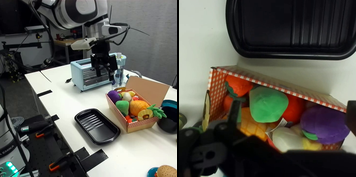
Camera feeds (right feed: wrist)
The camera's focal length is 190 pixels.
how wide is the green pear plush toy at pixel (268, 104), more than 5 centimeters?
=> yep
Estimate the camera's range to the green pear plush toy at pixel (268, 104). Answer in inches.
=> 12.6 inches
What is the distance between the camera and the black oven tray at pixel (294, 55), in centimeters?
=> 38.4 centimeters
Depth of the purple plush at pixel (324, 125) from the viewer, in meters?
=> 0.328 meters
